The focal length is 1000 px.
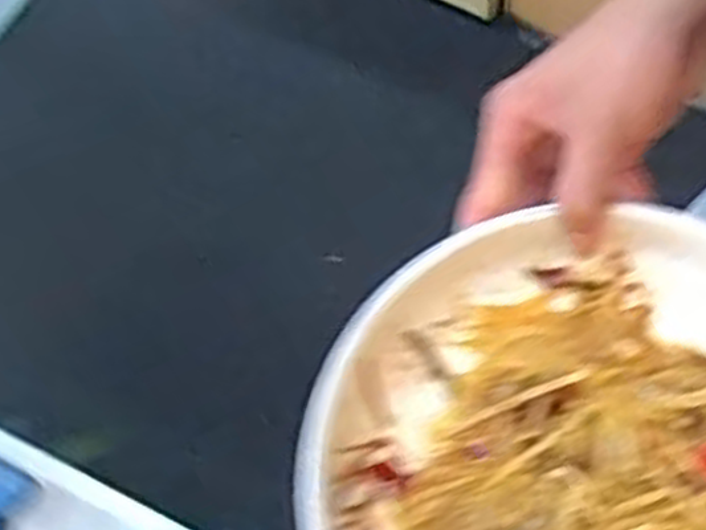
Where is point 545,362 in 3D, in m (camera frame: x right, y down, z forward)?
(0.094, 0.048, 0.481)

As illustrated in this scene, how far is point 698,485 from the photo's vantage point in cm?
44.2

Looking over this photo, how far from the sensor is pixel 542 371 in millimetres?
480

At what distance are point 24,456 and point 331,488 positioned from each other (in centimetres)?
43.4

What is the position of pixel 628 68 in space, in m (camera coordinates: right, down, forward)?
(0.125, -0.089, 0.448)

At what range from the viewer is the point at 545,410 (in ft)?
1.530

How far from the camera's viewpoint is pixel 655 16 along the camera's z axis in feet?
1.460

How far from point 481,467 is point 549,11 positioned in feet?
4.791

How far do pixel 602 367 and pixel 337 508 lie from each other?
0.143 meters

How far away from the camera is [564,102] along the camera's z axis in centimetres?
46.0

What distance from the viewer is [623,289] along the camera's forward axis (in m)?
0.484

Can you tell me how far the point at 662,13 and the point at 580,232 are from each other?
0.104 m

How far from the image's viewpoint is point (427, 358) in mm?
491

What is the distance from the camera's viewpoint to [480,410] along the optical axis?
47.8 centimetres

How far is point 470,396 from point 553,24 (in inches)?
58.59

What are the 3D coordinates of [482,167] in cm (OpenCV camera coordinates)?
(6.3, -4.7, 48.2)

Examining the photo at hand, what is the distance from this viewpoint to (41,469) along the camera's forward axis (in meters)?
0.804

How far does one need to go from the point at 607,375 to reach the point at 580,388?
1.5 centimetres
